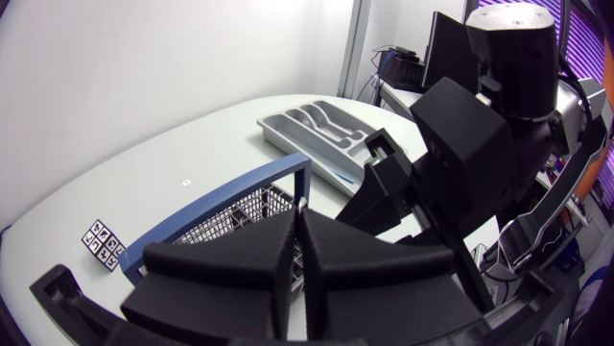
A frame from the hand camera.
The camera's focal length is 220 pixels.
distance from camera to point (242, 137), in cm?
61.3 centimetres, roughly.
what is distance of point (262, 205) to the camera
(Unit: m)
0.284 metres or so.
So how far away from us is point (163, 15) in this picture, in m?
It's about 0.424 metres away.
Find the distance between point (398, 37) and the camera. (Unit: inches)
I'd estimate 67.5 inches.
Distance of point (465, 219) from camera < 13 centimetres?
Yes
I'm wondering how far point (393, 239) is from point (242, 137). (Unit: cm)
I get 47.5 centimetres.
